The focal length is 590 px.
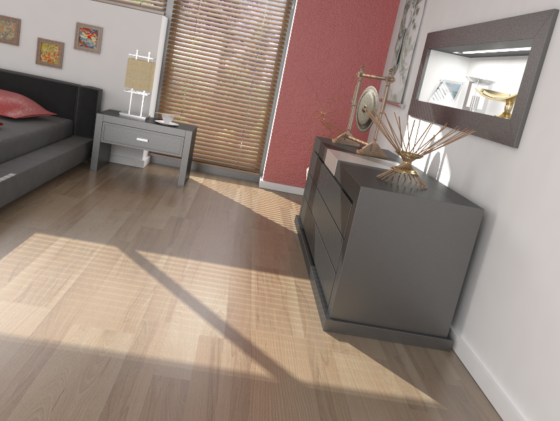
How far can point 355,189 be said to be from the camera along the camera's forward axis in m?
2.35

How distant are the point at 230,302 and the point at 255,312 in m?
0.12

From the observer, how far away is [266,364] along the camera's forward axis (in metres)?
2.01

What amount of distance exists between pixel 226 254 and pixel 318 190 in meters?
0.68

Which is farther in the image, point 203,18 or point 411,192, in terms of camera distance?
point 203,18

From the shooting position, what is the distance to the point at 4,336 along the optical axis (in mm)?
1846

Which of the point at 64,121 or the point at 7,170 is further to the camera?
the point at 64,121

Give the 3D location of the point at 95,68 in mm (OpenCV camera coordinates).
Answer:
(-1446, -1111, 4618)

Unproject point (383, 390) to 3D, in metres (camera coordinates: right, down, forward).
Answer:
(0.35, 0.61, 1.99)

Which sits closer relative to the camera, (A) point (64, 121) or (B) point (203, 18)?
(A) point (64, 121)

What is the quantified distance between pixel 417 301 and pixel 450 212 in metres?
0.39

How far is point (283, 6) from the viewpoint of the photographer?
15.9 ft

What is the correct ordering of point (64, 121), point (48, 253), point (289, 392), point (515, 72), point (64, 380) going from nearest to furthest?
point (64, 380), point (289, 392), point (48, 253), point (515, 72), point (64, 121)

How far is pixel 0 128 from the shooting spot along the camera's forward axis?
3.56 meters

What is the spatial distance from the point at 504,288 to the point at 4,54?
4.09m

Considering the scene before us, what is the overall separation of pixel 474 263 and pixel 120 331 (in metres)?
1.44

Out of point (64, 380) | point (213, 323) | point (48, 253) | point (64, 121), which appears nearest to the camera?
point (64, 380)

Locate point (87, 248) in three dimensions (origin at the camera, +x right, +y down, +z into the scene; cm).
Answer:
(-90, 18, 276)

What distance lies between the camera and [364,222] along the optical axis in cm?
229

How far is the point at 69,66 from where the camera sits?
15.1ft

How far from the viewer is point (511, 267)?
2134 millimetres

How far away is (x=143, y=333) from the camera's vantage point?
2051mm

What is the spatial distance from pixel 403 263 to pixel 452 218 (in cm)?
26
